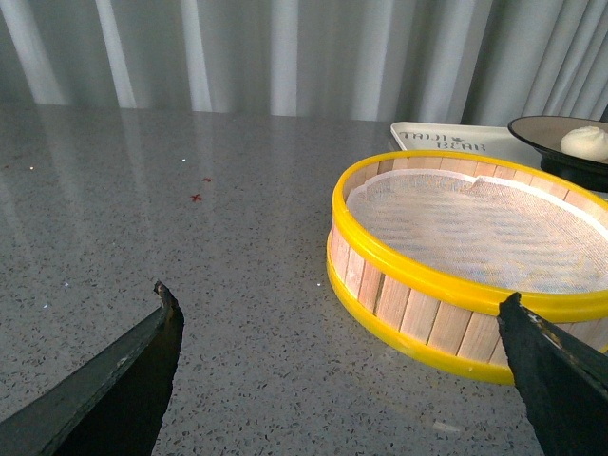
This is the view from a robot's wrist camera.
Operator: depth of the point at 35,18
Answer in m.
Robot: 0.618
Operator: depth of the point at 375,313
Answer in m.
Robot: 0.247
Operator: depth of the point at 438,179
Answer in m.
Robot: 0.380
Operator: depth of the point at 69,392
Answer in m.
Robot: 0.066
